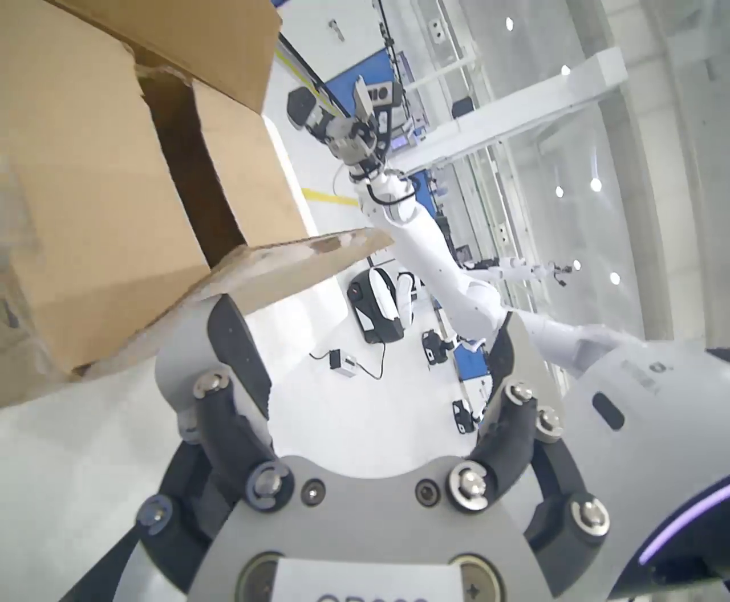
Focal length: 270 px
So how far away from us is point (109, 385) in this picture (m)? Approximately 0.254 meters
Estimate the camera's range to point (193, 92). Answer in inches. Approximately 10.4 inches
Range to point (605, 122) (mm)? Approximately 4286 millimeters
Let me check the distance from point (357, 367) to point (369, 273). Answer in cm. Approximately 80.1 centimeters
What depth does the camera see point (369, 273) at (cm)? Approximately 237.6 centimeters
